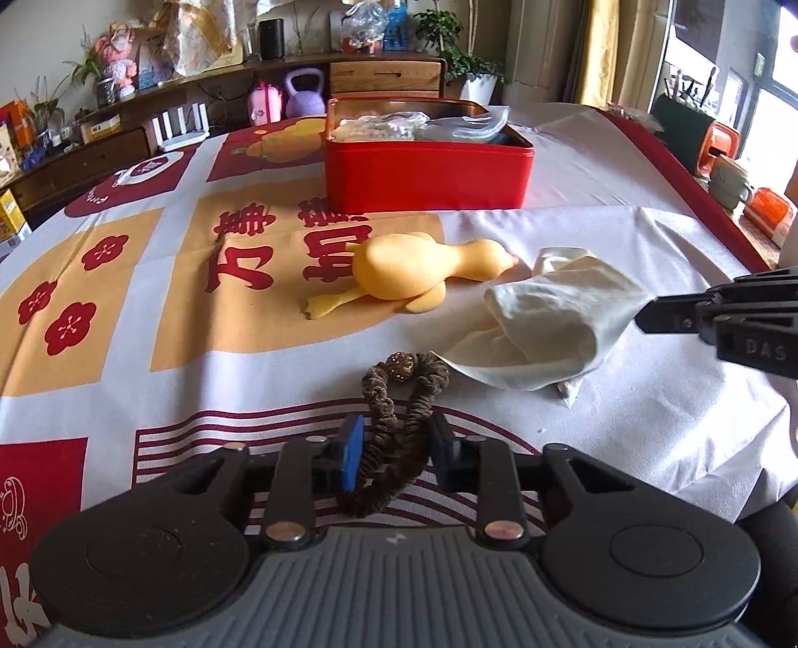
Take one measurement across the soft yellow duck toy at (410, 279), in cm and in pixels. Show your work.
True size ~ 4.7 cm
Opposite edges: (408, 233), (413, 312)
Size in pixels = sqrt((413 - 408)**2 + (312 - 233)**2) = 79 px
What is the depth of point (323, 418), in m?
0.172
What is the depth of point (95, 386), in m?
0.172
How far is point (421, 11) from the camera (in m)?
1.325
